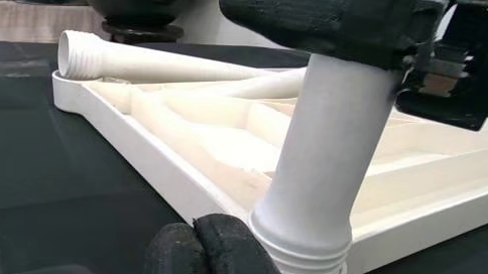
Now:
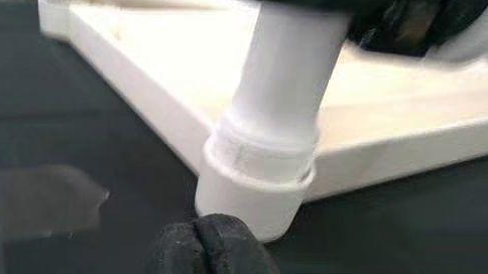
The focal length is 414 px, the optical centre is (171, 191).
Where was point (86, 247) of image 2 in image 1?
out of view
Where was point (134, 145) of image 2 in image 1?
[142, 235]
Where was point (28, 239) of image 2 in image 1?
out of view
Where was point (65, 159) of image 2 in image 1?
[72, 256]
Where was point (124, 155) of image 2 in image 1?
[132, 247]
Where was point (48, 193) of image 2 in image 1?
out of view
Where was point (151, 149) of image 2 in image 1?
hidden
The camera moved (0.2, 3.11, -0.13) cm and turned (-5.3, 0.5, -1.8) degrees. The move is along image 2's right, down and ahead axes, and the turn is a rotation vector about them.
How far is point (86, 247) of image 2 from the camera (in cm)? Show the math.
In image 1: out of view, so can't triangulate
Depth by eye ≈ 18.4 cm
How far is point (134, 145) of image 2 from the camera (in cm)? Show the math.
In image 1: (142, 235)
Lens distortion: small
With the camera's turn undone = (142, 235) rotated by (5.3, -0.5, 1.8) degrees = (138, 196)
Shift in y = 196 − 145 = 51 px
Pixels from centre = 196 − 191 = 5 px
Depth = (focal length × move down − pixels from centre × move ahead) / shift = (414 × 3.11 − 5 × (-0.13)) / 51 = (1287.54 − (-0.65)) / 51 = 1288.19 / 51 = 25.3 cm
